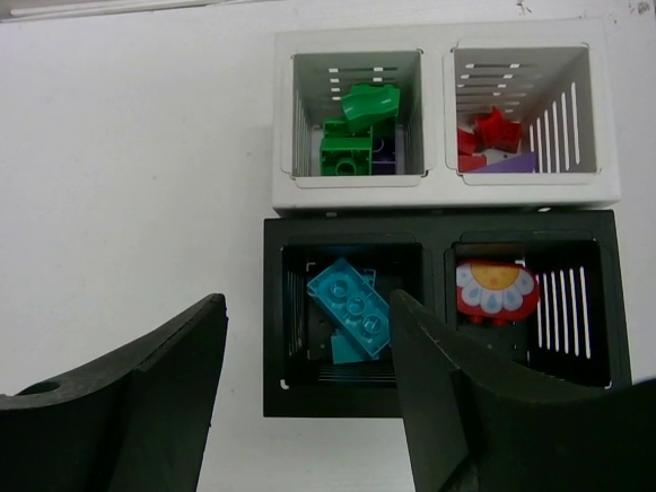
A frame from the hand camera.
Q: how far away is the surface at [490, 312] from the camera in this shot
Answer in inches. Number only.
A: 11.9
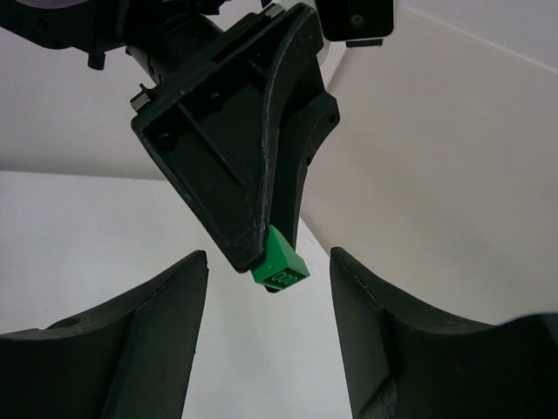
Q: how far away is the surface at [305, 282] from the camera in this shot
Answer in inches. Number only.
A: 29.1
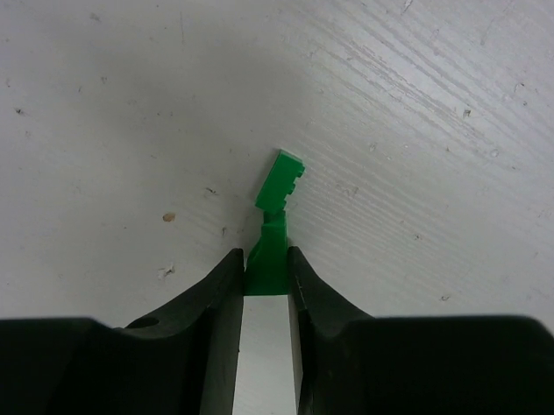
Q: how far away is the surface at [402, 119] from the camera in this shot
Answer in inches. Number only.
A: 5.2
